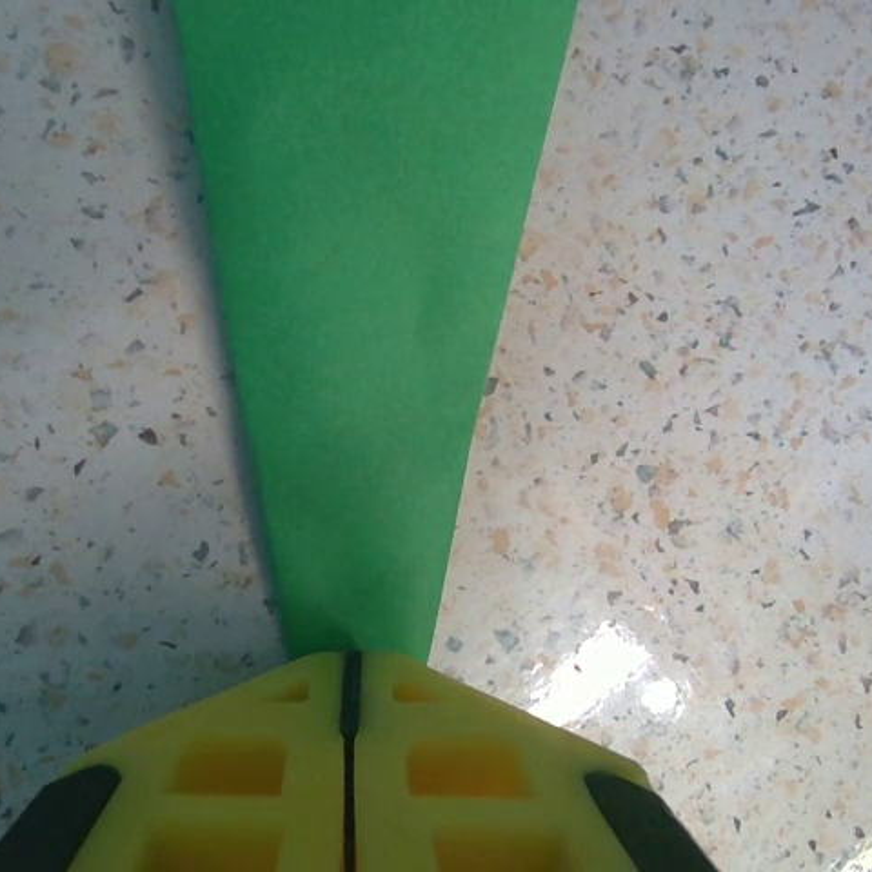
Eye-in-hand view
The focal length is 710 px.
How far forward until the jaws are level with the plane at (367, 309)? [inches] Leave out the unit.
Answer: 1.1
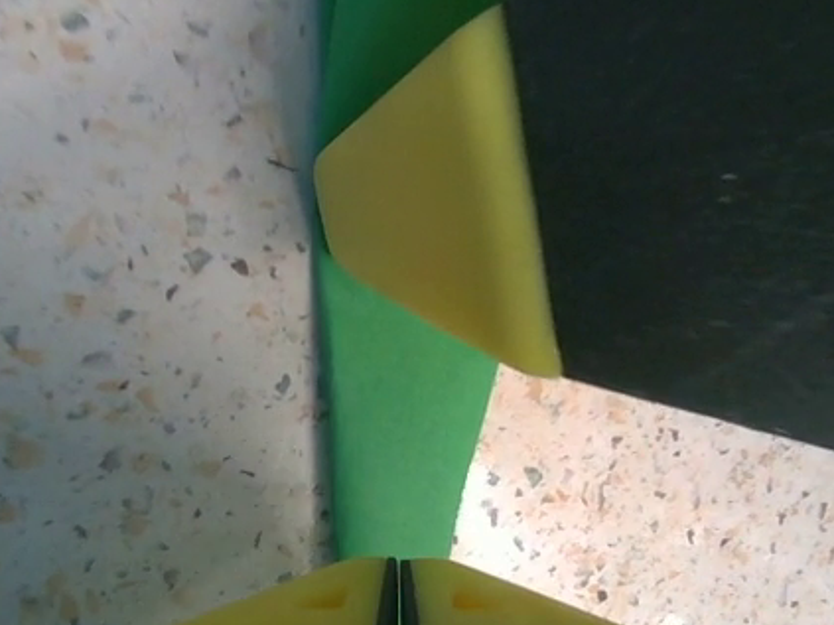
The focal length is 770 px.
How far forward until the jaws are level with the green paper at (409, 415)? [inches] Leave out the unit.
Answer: 1.0
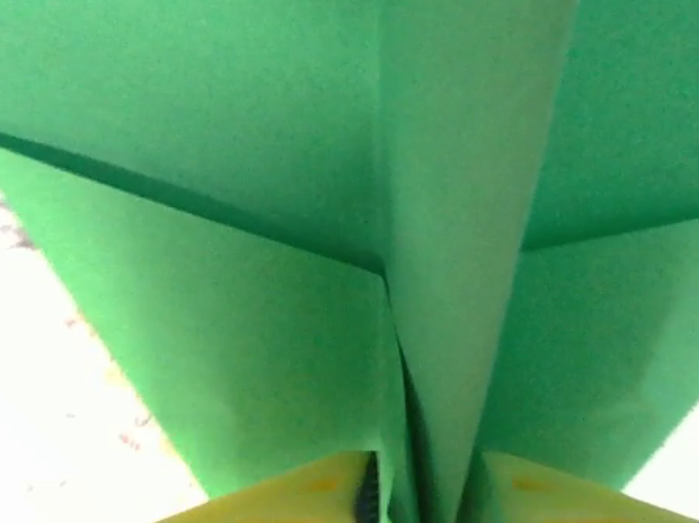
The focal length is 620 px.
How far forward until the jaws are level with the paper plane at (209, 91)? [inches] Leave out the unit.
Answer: 0.6
